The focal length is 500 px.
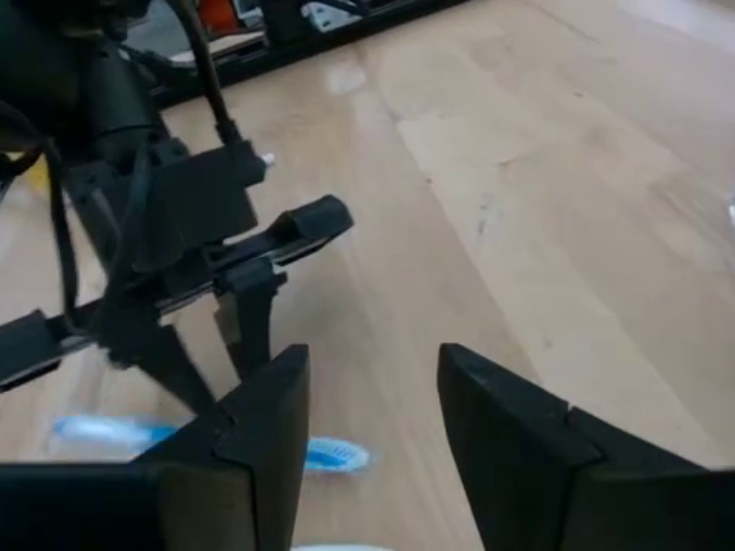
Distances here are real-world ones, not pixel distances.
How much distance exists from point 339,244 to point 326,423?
0.129m

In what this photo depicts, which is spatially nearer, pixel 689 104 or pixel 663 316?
pixel 663 316

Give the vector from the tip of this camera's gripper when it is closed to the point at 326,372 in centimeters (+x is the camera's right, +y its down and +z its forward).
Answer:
(-2.3, 3.3, 15.2)

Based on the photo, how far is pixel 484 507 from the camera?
0.277ft

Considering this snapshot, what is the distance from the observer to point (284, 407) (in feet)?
0.242

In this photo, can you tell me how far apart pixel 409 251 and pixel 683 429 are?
163 mm

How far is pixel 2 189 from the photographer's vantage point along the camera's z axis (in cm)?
52.6

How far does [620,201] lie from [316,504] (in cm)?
23.8

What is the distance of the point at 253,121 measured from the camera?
0.490 m

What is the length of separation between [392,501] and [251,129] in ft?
1.254

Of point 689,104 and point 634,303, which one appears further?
point 689,104

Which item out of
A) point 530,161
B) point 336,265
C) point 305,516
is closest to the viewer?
point 305,516

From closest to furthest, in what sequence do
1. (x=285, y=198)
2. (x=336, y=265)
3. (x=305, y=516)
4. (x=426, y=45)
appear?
(x=305, y=516)
(x=336, y=265)
(x=285, y=198)
(x=426, y=45)

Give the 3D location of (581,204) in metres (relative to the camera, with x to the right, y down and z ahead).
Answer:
(0.126, -0.042, 0.305)

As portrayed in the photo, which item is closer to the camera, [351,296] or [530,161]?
[351,296]

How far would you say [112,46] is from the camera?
0.711 ft

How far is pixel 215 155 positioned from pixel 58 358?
0.349 ft

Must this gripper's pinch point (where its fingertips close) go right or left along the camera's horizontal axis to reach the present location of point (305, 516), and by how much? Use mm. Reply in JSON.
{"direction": "left", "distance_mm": 28}

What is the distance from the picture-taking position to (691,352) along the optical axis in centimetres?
22.7

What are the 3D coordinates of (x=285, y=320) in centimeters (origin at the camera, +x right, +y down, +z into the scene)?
(-5.0, 2.7, 29.4)

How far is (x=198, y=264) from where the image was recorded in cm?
22.1

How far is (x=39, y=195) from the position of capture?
0.491 m

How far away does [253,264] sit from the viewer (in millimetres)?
239

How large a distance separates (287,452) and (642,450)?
0.160 feet

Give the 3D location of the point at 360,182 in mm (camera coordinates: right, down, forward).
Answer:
(-6, -70, 373)

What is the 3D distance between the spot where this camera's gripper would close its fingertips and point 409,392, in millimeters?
140

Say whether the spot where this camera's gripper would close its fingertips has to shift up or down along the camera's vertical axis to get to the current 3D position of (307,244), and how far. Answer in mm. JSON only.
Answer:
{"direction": "up", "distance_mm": 35}
